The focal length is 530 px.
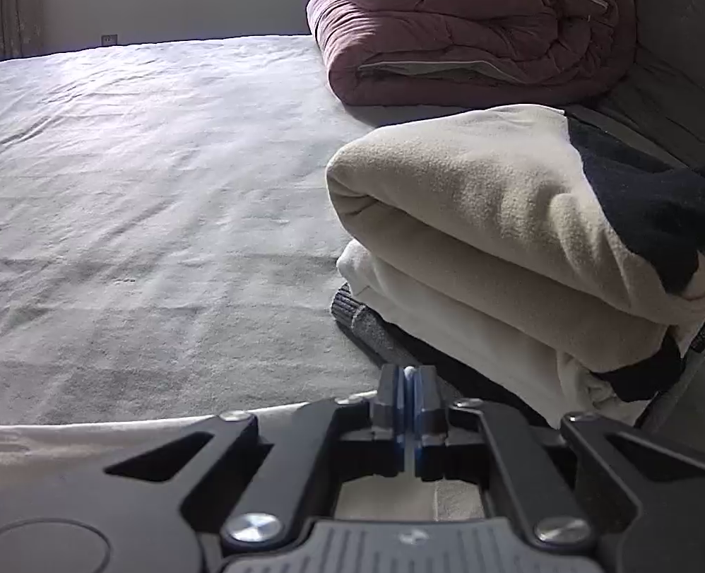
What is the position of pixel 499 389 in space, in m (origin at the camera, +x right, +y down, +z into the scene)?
(0.070, 0.050, 0.243)

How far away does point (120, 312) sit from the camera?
0.34 meters

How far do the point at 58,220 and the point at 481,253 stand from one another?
0.41 meters

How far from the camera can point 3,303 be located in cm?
33.9

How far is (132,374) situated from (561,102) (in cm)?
76.4

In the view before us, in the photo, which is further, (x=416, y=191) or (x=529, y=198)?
(x=416, y=191)

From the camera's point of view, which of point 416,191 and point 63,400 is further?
point 63,400

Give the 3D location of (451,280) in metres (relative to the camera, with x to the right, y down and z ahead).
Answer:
(0.043, -0.003, 0.228)

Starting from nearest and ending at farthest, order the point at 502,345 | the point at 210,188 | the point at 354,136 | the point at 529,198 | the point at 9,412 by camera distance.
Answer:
1. the point at 529,198
2. the point at 502,345
3. the point at 9,412
4. the point at 210,188
5. the point at 354,136

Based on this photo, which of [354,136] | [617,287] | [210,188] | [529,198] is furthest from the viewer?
[354,136]

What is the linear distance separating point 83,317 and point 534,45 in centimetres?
74.2

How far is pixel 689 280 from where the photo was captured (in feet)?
0.45

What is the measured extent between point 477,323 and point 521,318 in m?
0.03

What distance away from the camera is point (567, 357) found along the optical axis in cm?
18.9

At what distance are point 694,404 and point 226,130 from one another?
59.3 cm

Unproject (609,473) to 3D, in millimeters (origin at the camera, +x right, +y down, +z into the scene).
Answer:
(36, 28, 66)

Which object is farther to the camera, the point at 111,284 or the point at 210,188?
the point at 210,188

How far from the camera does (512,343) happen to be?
0.701ft

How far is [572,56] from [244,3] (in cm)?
183.2

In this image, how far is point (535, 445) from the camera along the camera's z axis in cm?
8.0

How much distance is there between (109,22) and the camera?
207.1cm

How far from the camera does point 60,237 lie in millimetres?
415

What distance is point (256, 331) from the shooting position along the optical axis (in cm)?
32.7
